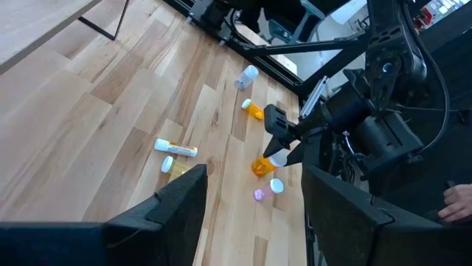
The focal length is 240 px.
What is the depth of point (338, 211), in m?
0.07
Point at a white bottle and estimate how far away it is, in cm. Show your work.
Location: (249, 74)
Edge pixels: (236, 87), (256, 68)
Size in the image = sqrt((256 - 236)^2 + (87 - 68)^2) = 28 px
True size: about 7.1 cm
Depth = focal length * true size / size in the image = 240 * 7.1 / 28 = 60.9 cm
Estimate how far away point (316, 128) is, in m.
0.39
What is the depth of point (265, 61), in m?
0.75
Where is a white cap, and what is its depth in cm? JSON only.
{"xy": [276, 183], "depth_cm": 44.7}
